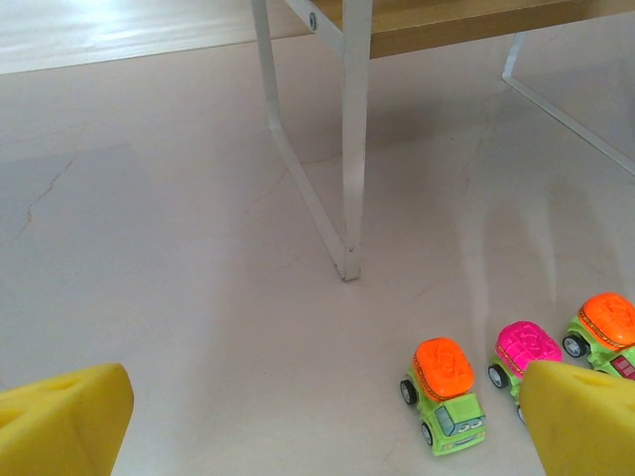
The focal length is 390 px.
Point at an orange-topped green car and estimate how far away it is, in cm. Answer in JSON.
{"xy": [438, 384], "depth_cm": 18.9}
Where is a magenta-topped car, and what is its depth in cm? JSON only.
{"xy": [523, 342], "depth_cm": 20.3}
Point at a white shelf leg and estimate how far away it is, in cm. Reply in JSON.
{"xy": [559, 114], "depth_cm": 40.5}
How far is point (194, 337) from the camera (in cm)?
24.6
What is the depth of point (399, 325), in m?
0.248
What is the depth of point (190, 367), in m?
0.233
